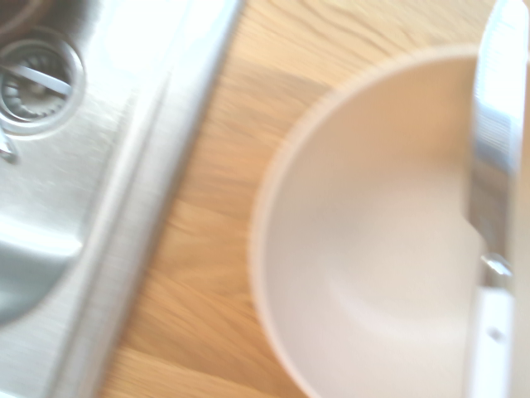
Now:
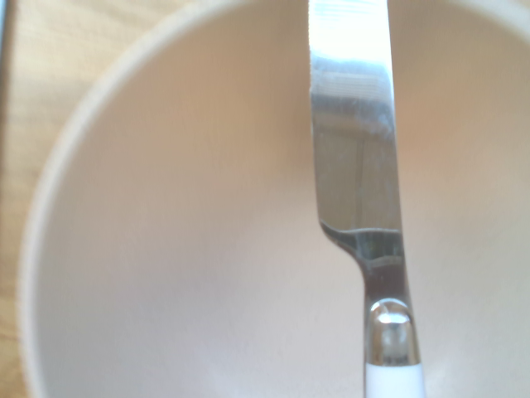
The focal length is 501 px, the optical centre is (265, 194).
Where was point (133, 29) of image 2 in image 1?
[320, 39]
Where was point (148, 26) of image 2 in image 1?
[331, 40]
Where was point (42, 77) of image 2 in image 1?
[250, 61]
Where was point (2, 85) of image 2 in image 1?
[221, 61]
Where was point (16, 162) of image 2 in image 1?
[219, 116]
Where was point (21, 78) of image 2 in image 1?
[235, 58]
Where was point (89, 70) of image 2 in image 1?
[283, 62]
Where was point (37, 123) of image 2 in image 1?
[239, 92]
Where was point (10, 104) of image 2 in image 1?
[223, 75]
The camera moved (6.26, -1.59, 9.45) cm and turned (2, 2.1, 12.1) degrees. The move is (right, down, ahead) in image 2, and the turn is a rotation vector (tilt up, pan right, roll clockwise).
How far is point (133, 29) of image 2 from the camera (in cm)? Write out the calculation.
Match in image 1: (320, 39)
Lens distortion: small
Without the rotation = (320, 39) rotated by (-2, -2.1, -12.1) degrees = (270, 52)
Shift in x = 270 - 133 = 137 px
Pixels from centre = 270 - 265 = 5 px
Depth = (focal length * move right - pixels from centre * move ahead) / shift = (501 * 6.26 - 5 * 9.45) / 137 = (3136.26 - 47.25) / 137 = 3089.01 / 137 = 22.5 cm
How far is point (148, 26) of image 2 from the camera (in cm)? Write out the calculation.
Match in image 1: (331, 40)
Lens distortion: small
Without the rotation = (331, 40) rotated by (-2, -2.1, -12.1) degrees = (281, 51)
Shift in x = 281 - 148 = 133 px
Pixels from centre = 281 - 265 = 16 px
Depth = (focal length * move right - pixels from centre * move ahead) / shift = (501 * 6.26 - 16 * 9.45) / 133 = (3136.26 - 151.2) / 133 = 2985.06 / 133 = 22.4 cm
